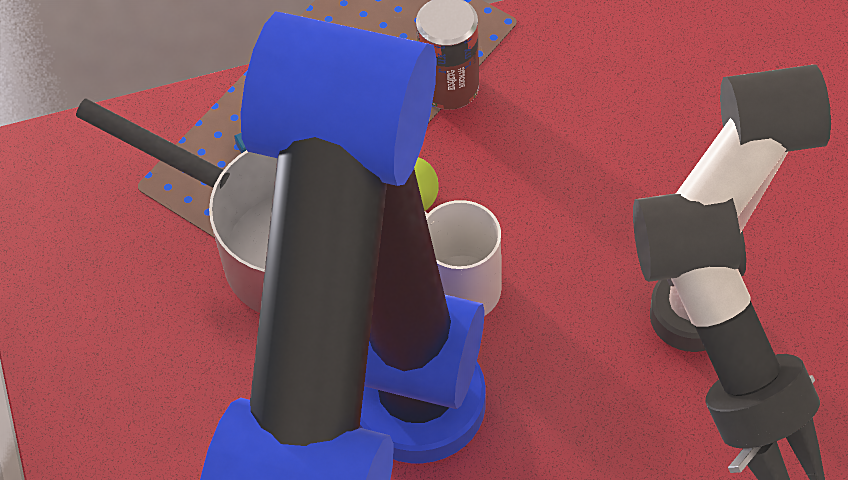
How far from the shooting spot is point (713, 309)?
1.557 metres

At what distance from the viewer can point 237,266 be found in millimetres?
2015

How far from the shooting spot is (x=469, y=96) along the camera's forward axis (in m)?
2.201

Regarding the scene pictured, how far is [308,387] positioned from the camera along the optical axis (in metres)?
1.372

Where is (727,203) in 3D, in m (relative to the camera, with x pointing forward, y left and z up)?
(1.540, -0.234, 0.028)

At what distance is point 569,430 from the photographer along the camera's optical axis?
1.993m

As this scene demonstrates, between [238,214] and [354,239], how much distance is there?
0.765 meters

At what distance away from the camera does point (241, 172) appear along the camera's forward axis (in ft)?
6.852

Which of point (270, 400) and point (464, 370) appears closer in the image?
point (270, 400)

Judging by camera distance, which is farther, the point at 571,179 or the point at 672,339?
the point at 571,179

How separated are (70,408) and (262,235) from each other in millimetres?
275

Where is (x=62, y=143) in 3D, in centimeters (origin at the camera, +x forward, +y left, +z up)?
(220.8, 39.9, 10.7)

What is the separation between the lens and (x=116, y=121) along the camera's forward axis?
6.799 feet

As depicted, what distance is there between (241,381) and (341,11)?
490 millimetres

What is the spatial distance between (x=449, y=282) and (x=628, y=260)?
0.699 feet

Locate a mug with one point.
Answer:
(466,245)

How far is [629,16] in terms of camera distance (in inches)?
89.68

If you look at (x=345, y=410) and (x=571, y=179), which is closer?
(x=345, y=410)
